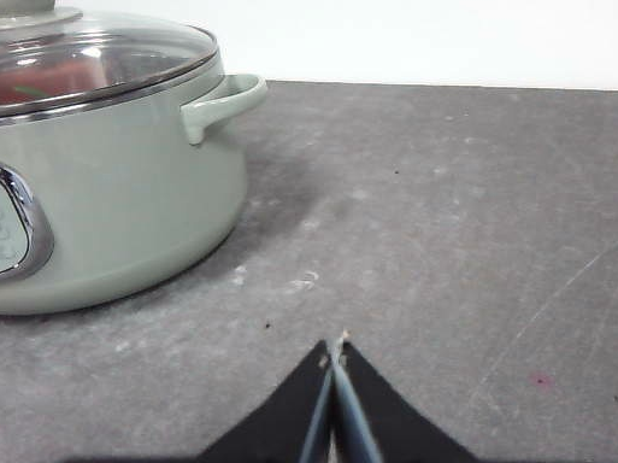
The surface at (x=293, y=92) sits 775 mm from the camera.
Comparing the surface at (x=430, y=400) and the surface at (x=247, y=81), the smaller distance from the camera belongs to the surface at (x=430, y=400).
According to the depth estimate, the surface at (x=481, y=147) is 553 mm from the camera.
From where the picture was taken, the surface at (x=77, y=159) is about 302 mm away.
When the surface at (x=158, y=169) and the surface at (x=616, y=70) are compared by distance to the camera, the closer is the surface at (x=158, y=169).
